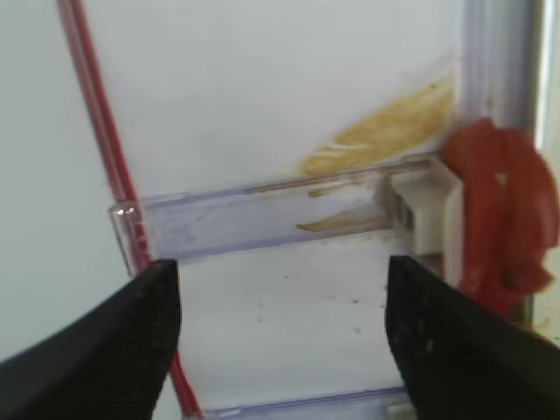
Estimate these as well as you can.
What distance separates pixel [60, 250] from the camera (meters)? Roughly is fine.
0.23 m
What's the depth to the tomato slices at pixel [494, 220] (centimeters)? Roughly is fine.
16 cm
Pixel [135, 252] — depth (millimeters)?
224 mm
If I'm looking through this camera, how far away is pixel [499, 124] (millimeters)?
194 mm
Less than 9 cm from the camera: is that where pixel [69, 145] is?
No
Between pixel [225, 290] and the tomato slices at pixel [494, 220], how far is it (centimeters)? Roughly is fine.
14 cm
